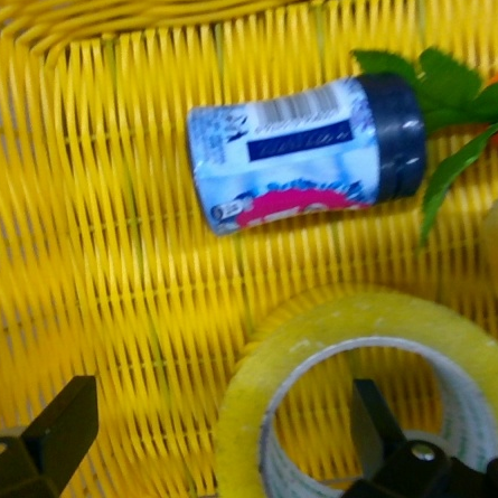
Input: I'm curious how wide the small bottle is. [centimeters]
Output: The small bottle: about 4.1 centimetres.
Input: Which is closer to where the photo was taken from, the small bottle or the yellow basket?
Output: The small bottle.
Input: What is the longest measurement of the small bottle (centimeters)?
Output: 7.7 centimetres or so.
